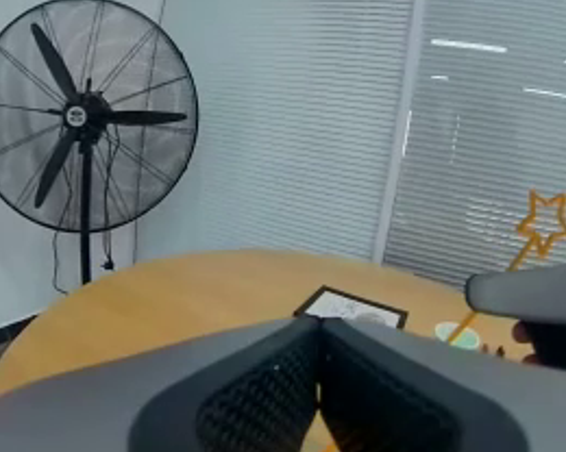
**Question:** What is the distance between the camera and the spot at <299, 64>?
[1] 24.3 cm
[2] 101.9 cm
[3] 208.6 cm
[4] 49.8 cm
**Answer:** [2] 101.9 cm

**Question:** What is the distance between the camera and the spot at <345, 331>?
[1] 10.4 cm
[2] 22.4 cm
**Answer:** [1] 10.4 cm

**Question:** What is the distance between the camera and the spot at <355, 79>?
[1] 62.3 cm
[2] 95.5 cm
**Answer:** [2] 95.5 cm

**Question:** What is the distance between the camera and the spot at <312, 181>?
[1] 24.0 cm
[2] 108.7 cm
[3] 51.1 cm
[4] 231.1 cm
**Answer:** [2] 108.7 cm

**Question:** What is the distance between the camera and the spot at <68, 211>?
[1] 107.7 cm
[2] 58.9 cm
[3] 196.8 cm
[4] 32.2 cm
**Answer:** [1] 107.7 cm

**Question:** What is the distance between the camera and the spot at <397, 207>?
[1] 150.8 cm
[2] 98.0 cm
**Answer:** [2] 98.0 cm

